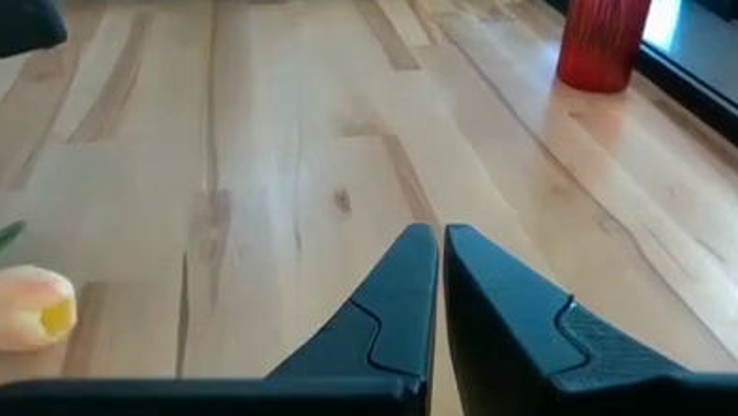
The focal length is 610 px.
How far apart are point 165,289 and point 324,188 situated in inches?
4.19

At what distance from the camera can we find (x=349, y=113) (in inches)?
16.65

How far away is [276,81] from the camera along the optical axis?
0.459 meters

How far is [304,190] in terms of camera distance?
351 mm

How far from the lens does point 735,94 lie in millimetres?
2374

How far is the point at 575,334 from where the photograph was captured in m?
0.067

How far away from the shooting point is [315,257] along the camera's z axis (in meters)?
0.307

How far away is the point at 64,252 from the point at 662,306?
287 millimetres

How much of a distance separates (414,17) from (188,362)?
42.5cm

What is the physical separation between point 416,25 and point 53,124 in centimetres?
32.1

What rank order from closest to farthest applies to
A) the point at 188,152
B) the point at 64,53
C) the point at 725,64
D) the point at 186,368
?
the point at 186,368, the point at 188,152, the point at 64,53, the point at 725,64

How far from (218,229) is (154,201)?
0.044 metres

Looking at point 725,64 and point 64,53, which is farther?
point 725,64

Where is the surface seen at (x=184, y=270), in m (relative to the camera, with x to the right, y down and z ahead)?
(-0.087, 0.029, 0.296)

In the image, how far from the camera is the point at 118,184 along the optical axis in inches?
13.71

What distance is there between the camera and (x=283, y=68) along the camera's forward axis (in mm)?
478

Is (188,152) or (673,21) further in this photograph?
(673,21)

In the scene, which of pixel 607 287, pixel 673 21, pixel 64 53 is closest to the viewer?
pixel 607 287

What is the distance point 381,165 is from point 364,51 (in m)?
0.173

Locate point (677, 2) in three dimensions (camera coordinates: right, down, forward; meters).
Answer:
(1.738, -1.152, 3.264)

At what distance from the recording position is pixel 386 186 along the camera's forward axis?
0.355 metres

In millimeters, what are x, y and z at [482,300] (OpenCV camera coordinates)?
(15, 12, 79)
